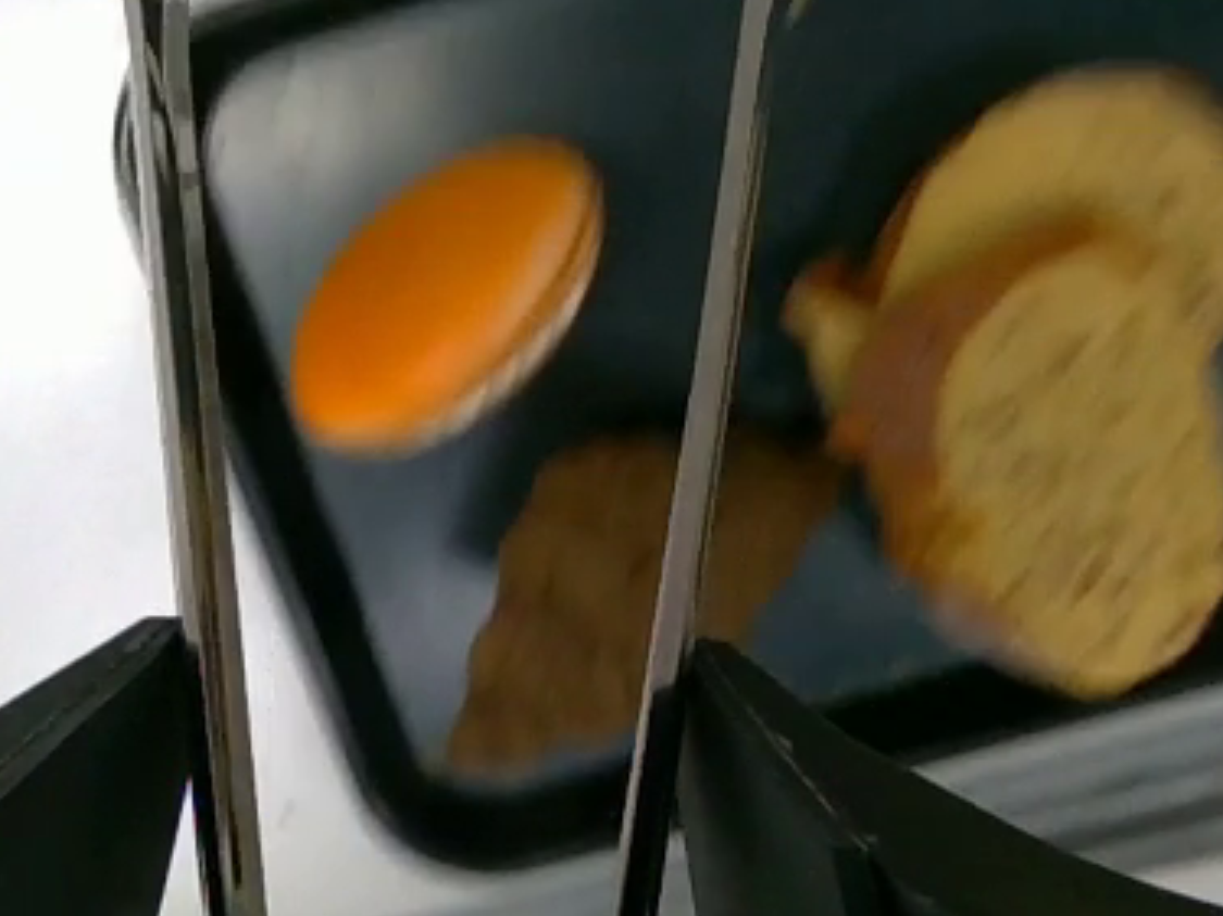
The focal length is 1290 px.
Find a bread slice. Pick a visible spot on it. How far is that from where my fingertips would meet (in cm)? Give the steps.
Where the fingertips would meet: at (427, 654), depth ≈ 14.9 cm
Bread slice: at (1035, 425), depth ≈ 28.8 cm
Forward = object depth − fingertip depth = 28.8 − 14.9 = 13.9 cm
Right of the fingertips ≈ 13.2 cm
Down from the fingertips ≈ -3.6 cm
Distance = √(forward² + right² + down²) = √(13.9² + 13.2² + (-3.6)²) = 19.5 cm
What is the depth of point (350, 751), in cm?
34.4
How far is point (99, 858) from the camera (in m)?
0.114
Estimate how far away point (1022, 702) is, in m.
0.345
